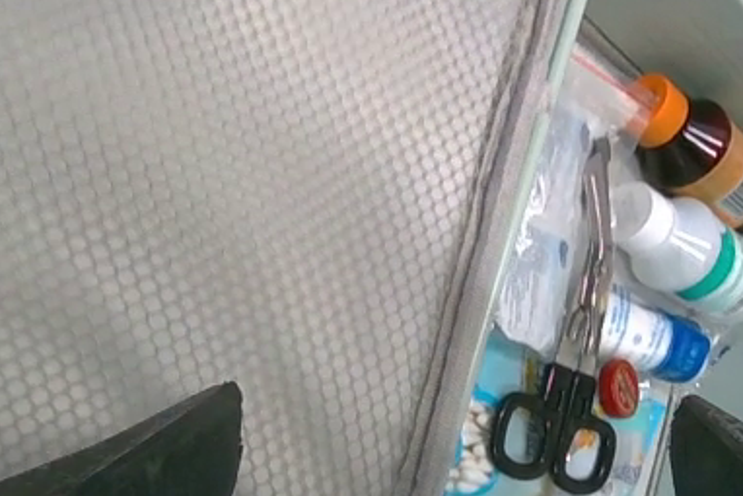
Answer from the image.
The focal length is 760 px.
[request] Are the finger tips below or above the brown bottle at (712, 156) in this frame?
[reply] Below
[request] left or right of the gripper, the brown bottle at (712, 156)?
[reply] Right
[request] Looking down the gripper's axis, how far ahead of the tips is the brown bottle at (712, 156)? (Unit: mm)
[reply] 188 millimeters
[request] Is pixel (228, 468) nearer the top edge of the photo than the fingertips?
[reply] No
